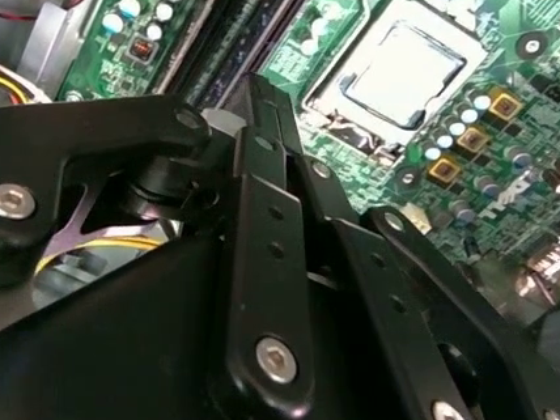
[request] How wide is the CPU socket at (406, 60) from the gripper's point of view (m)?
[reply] roughly 0.065 m
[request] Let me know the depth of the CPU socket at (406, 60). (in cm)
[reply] roughly 20.4 cm
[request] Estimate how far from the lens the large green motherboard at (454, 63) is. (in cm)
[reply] roughly 20.3 cm
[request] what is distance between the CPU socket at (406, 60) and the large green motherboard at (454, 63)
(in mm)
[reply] roughly 19 mm
